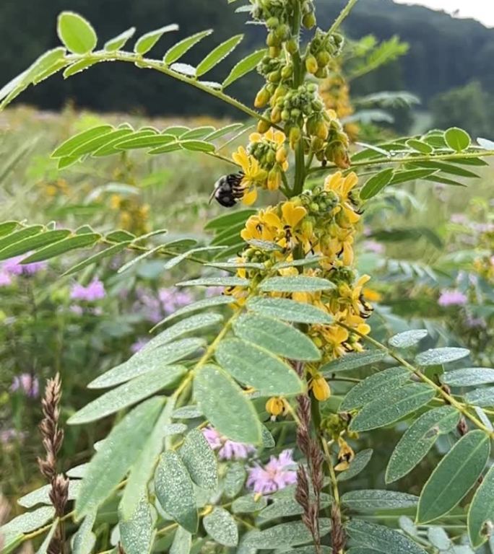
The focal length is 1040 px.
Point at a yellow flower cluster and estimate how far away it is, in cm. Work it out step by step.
Location: (261, 163)
Edges: (247, 205), (274, 129)
Span in the image = √((274 - 247)² + (205 - 129)²) = 81 px
Real span ≈ 4.1 cm
Distance from the camera = focal length × real span / span in the image = 1040 × 4.1 / 81 = 52.6 cm
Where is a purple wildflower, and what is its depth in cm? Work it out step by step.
Location: (227, 446)
Edges: (202, 433), (248, 455)
Span in the image = √((248 - 202)² + (455 - 433)²) = 51 px
Real span ≈ 3.2 cm
Distance from the camera = focal length × real span / span in the image = 1040 × 3.2 / 51 = 65.3 cm
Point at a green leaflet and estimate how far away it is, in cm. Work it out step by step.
Location: (115, 455)
Edges: (76, 517), (156, 397)
Span in the image = √((156 - 76)² + (517 - 397)²) = 144 px
Real span ≈ 5.0 cm
Distance from the camera = focal length × real span / span in the image = 1040 × 5.0 / 144 = 36.1 cm
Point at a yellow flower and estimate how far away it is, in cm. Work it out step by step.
Location: (344, 455)
Edges: (343, 470), (344, 440)
Span in the image = √((344 - 343)² + (470 - 440)²) = 30 px
Real span ≈ 1.6 cm
Distance from the camera = focal length × real span / span in the image = 1040 × 1.6 / 30 = 55.5 cm
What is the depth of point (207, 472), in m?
0.459
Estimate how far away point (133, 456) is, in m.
0.361
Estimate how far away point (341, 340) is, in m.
0.516
